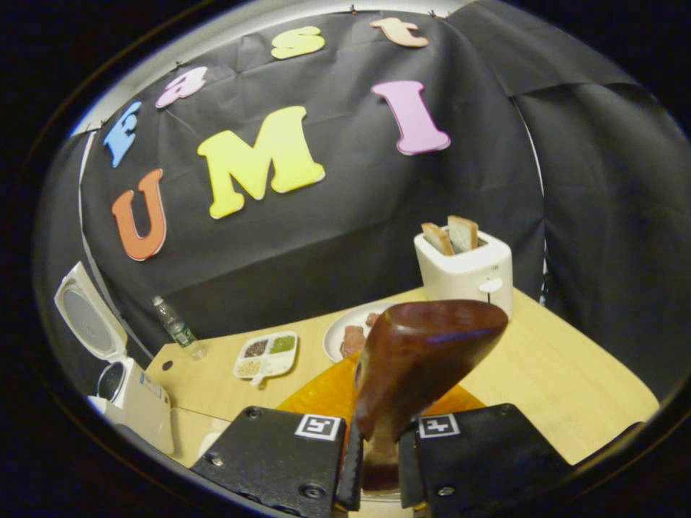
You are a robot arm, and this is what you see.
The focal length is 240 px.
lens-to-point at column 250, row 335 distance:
576 mm
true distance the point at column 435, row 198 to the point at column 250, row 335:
673 mm
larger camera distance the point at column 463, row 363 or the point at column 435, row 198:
the point at column 435, row 198
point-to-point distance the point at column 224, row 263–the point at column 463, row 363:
685 mm
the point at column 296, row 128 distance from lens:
550 mm
